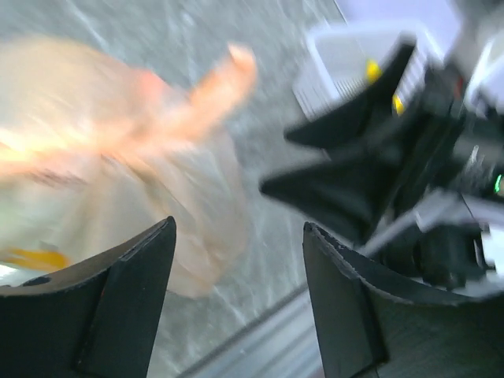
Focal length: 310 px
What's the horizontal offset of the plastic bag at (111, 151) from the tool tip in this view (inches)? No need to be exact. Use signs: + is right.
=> -4
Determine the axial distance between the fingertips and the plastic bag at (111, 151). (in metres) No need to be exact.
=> 0.08
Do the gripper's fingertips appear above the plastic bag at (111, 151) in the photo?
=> no
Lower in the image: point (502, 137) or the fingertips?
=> the fingertips
